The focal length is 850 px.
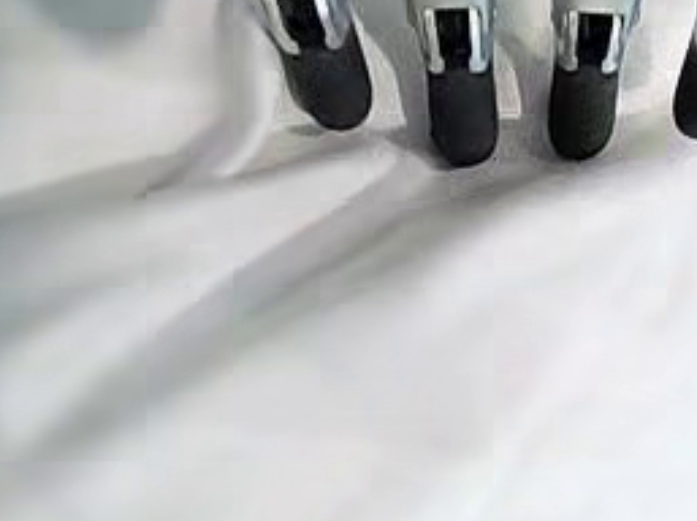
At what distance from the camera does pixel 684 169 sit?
233 mm

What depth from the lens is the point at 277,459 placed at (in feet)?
0.646

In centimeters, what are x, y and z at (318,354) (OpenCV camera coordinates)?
(-0.6, 2.1, 19.2)

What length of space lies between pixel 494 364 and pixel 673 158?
0.256ft

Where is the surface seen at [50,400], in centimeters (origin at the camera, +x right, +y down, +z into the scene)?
(-5.6, 2.7, 17.7)

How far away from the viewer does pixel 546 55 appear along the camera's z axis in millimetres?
205

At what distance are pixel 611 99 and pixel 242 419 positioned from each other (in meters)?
0.107

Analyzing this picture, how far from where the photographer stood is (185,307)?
183 millimetres

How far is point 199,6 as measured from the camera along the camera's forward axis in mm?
177

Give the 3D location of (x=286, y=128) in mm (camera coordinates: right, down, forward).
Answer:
(-12, -27, 184)

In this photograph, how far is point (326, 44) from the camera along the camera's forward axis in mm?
149

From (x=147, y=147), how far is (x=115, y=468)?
6.5 cm

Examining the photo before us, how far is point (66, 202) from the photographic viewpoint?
0.173 meters

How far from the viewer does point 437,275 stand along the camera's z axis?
19.7 cm

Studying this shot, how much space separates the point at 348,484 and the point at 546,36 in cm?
11.8

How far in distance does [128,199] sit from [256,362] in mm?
42

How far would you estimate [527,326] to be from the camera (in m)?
0.214

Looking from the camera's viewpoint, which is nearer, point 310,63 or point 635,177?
point 310,63

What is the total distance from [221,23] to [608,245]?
0.369 feet
